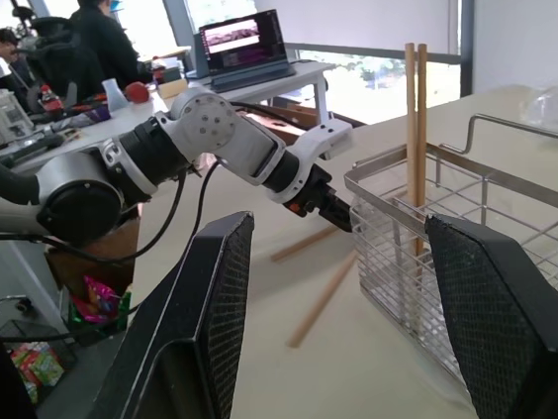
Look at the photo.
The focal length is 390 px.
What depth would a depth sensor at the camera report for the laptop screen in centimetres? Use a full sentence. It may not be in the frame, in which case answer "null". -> The camera depth at the laptop screen is 143.6 cm.
